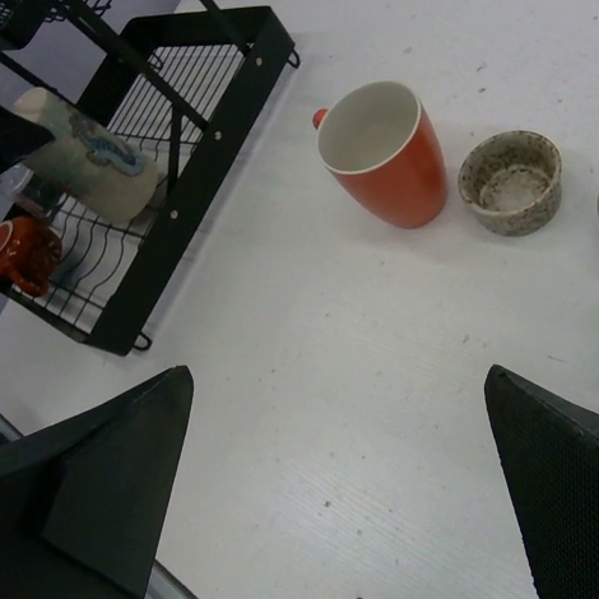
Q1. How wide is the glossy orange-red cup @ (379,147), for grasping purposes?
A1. roughly 7.5 cm

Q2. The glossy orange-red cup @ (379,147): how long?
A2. roughly 11.6 cm

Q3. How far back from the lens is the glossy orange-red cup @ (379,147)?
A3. roughly 39.8 cm

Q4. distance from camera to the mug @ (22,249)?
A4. roughly 58.8 cm

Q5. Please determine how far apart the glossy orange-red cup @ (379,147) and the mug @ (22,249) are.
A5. roughly 45.3 cm

